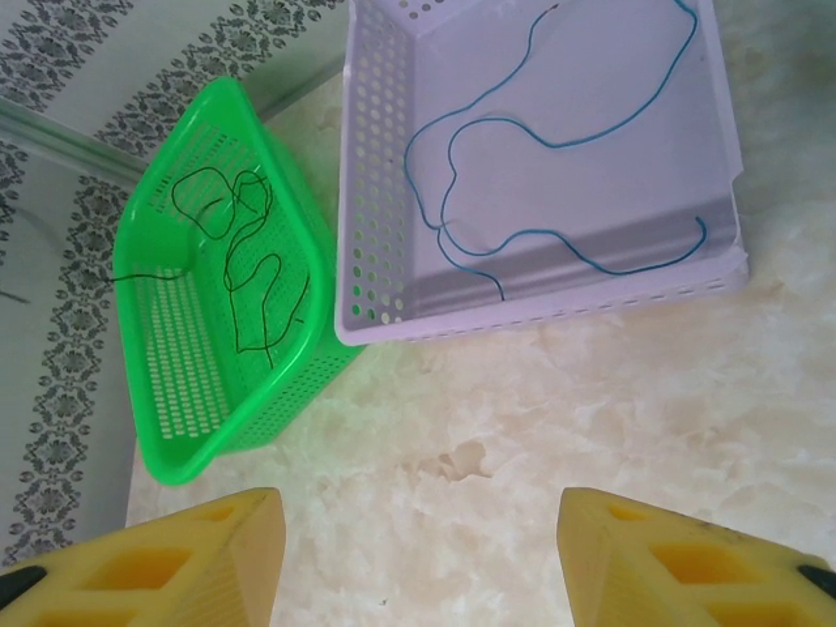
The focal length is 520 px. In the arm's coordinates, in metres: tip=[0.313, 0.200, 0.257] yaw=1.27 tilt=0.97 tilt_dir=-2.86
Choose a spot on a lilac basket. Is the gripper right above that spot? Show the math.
Lilac basket: at (380, 171)
Spot straight below the gripper: (701, 489)
Error right in the picture ≈ -0.191 m
Error up in the picture ≈ 0.252 m
Picture right, in the arm's axes = (cos(yaw), sin(yaw)) = (cos(1.27), sin(1.27)) = (0.296, 0.955)
Picture up, in the arm's axes = (-sin(yaw), cos(yaw)) = (-0.955, 0.296)
Move = error right × picture right + error up × picture up = -0.191 × (0.296, 0.955) + 0.252 × (-0.955, 0.296) = (-0.297, -0.108) m
Target = tip + move = (0.313, 0.200) + (-0.297, -0.108) = (0.016, 0.092) m
Length of the move = √((-0.297)² + (-0.108)²) = 0.316 m
Lined up (within 0.02 m)? 0.316 ≥ 0.02, so no
